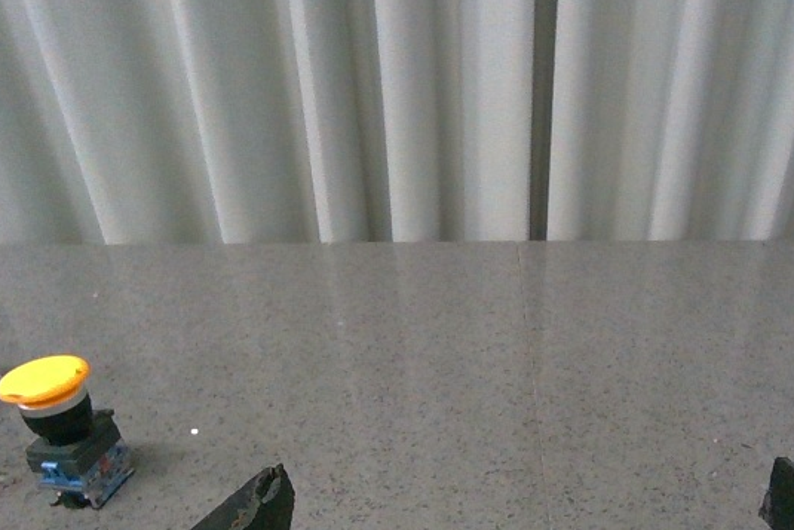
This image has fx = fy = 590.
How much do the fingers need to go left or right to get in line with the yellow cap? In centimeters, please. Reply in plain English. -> For the yellow cap: 21.5cm left.
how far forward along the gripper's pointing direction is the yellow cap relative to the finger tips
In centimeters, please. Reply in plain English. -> About 16.3cm along the axis.
